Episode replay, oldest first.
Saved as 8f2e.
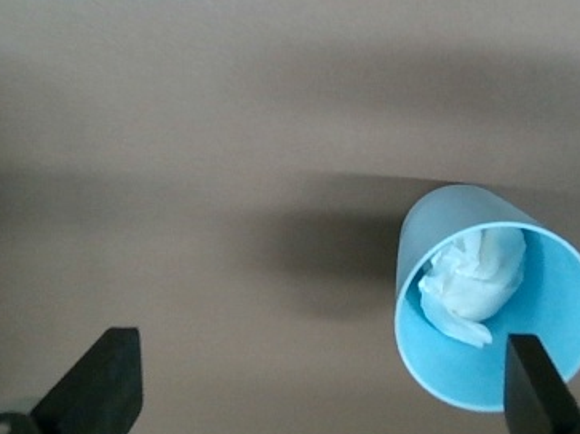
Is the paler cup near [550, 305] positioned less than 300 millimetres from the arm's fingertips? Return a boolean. true
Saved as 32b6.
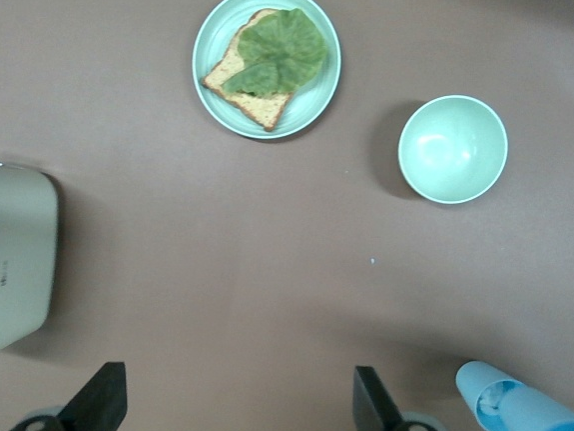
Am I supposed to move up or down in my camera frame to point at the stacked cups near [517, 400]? down
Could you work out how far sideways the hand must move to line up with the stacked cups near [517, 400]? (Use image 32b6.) right: 298 millimetres
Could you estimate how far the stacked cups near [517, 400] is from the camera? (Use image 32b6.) approximately 436 millimetres
